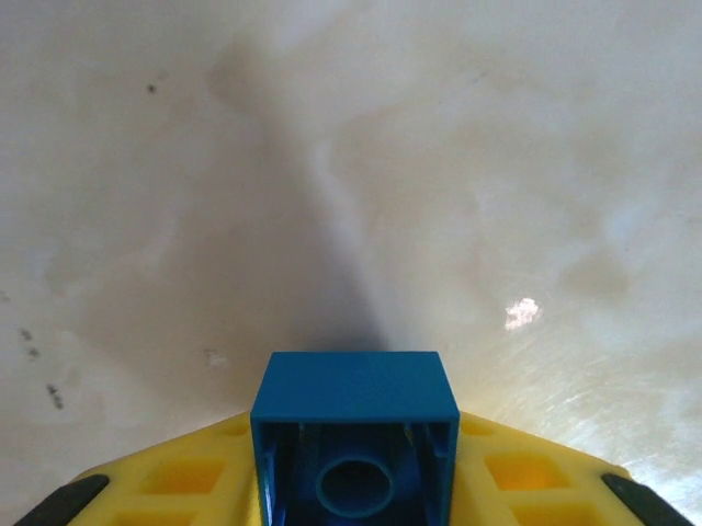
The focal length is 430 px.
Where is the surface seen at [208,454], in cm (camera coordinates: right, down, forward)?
(-2.3, 3.1, 7.0)

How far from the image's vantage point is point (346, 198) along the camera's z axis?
0.083 metres

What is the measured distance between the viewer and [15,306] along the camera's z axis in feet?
0.302

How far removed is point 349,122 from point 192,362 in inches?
2.40

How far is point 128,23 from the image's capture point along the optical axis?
7.4 cm

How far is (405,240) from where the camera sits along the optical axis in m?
0.085

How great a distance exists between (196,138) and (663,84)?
84mm

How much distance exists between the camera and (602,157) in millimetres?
79

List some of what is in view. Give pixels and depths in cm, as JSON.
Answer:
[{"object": "smooth blue brick", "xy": [353, 384], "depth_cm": 7.4}]

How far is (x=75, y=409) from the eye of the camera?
0.100 metres

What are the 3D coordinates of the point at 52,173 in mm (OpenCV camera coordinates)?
(-58, -18, 83)

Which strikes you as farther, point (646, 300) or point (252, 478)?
point (646, 300)

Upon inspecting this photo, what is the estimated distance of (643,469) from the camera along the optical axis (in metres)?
0.100

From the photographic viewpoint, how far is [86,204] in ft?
0.277

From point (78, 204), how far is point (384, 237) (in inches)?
2.39

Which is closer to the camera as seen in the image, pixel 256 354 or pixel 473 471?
pixel 473 471

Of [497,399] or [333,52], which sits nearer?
[333,52]
